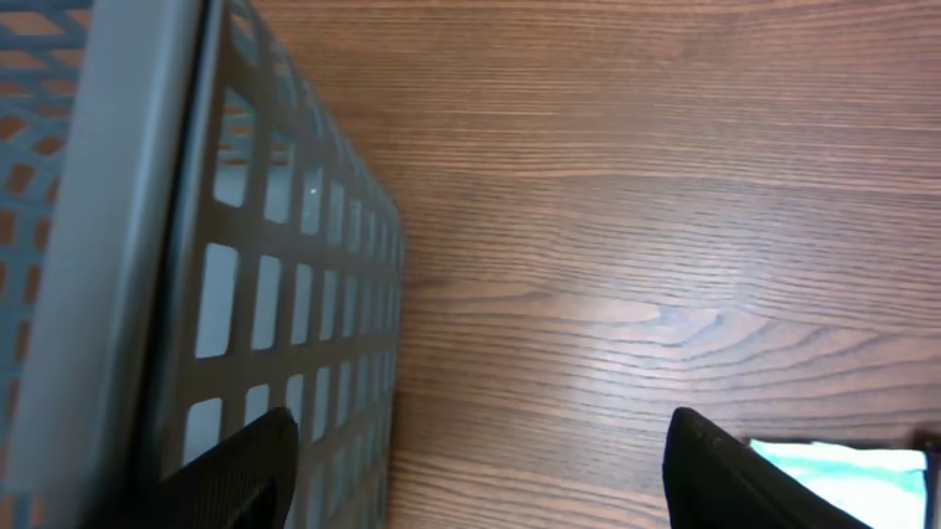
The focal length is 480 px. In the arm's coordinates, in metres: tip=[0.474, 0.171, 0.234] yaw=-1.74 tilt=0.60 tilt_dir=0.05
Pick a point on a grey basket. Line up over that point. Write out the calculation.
Grey basket: at (184, 343)
Where the gripper would land: (523, 360)
Error right in the picture ≈ -0.049 m
Error up in the picture ≈ 0.018 m
Picture right, in the arm's axes = (cos(yaw), sin(yaw)) = (cos(-1.74), sin(-1.74)) = (-0.168, -0.986)
Picture up, in the arm's axes = (-sin(yaw), cos(yaw)) = (0.986, -0.168)
Move = error right × picture right + error up × picture up = -0.049 × (-0.168, -0.986) + 0.018 × (0.986, -0.168) = (0.026, 0.045) m
Goal = tip + move = (0.474, 0.171) + (0.026, 0.045) = (0.500, 0.216) m
Length of the move = √(0.026² + 0.045²) = 0.052 m
Lined up before moving (within 0.02 m)? 0.052 ≥ 0.02, so no
